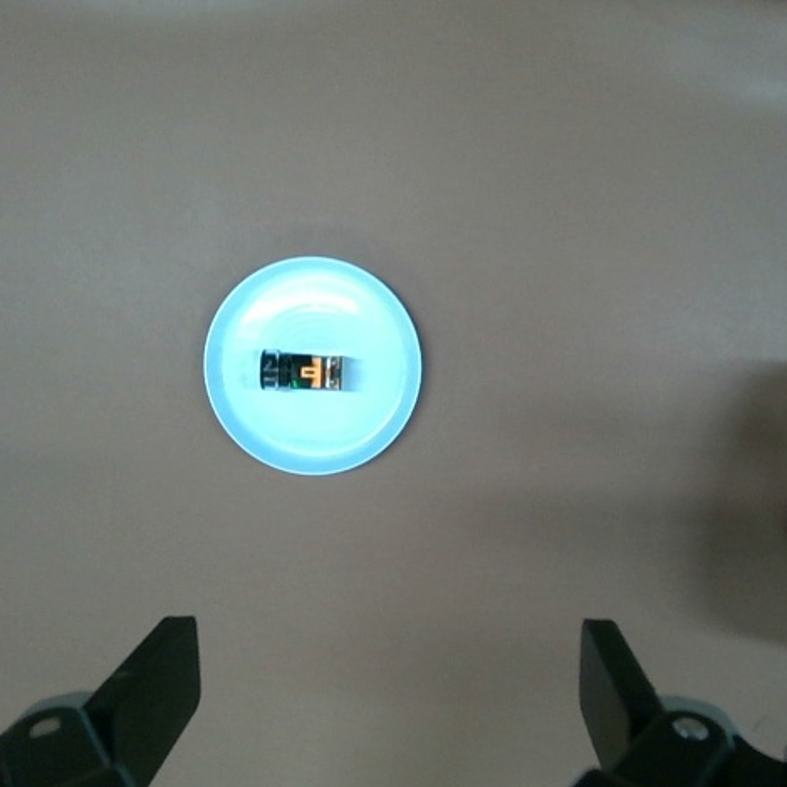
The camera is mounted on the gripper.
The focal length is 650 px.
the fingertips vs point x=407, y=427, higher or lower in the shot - lower
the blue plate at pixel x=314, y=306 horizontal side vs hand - left
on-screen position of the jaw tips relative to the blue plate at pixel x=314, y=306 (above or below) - below
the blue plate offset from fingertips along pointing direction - 40.7 cm
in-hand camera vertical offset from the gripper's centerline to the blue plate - up by 11.6 cm
